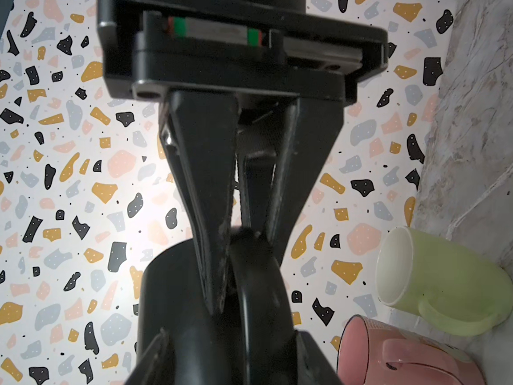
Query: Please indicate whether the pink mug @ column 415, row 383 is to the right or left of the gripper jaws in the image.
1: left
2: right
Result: 2
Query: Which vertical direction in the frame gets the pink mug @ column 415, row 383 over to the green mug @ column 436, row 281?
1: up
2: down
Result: 1
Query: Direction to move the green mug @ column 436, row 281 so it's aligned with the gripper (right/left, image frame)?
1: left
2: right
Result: 1
